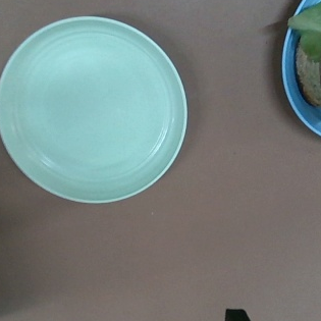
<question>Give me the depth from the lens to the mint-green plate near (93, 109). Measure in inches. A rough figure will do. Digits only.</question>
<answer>17</answer>
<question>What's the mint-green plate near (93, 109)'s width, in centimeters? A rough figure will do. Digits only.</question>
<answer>20</answer>
